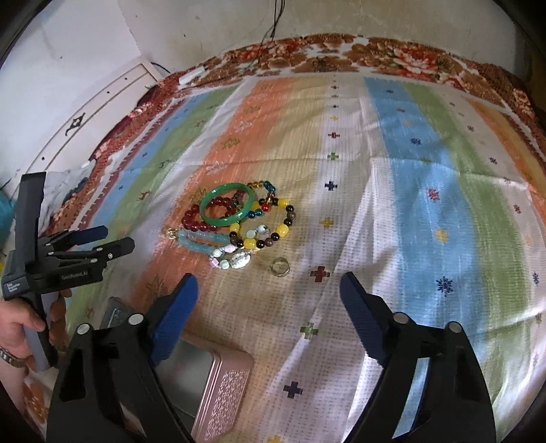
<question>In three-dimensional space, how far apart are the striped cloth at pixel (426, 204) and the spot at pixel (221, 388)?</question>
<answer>roughly 28.1 centimeters</answer>
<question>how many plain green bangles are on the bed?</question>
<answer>just one</answer>
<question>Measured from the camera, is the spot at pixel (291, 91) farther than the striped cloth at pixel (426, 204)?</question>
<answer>yes</answer>
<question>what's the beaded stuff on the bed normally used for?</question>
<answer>It's jewellery, worn as decoration, usually round the wrist.</answer>
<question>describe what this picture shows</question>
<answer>A pile of beaded bracelets and a green bangle lies on a striped bedspread, with black gripper jaws in the foreground and a hand holding a black device at the left.</answer>
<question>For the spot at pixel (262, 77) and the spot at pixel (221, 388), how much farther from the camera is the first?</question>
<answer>roughly 46.0 centimeters</answer>
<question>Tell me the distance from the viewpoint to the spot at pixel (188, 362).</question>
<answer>roughly 10.8 centimeters</answer>
